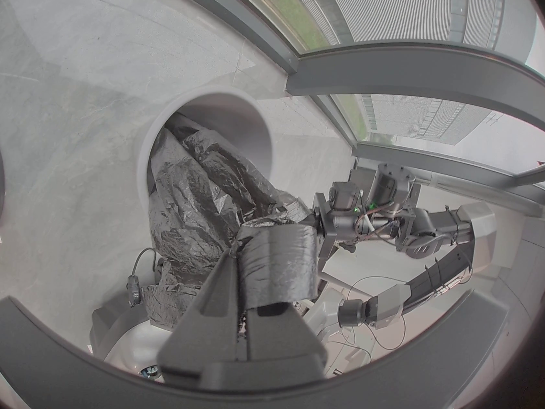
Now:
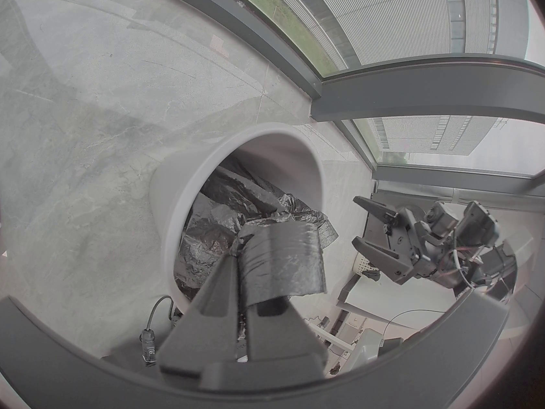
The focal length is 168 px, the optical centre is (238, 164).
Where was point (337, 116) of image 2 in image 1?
[314, 91]
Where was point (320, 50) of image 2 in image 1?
[296, 29]
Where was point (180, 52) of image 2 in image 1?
[160, 32]
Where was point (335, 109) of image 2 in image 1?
[313, 84]
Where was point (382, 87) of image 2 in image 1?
[354, 67]
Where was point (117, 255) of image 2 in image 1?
[107, 210]
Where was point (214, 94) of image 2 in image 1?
[191, 70]
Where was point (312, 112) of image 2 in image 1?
[287, 86]
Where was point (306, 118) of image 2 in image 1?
[281, 92]
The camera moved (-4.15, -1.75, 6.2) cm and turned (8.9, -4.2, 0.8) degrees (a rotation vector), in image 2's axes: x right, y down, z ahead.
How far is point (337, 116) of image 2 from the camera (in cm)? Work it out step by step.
In image 1: (314, 91)
Lens distortion: too large to triangulate
Depth by eye: about 56.5 cm
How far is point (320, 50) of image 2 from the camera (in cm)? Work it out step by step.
In image 1: (296, 29)
Lens distortion: too large to triangulate
Depth by eye: about 46.5 cm
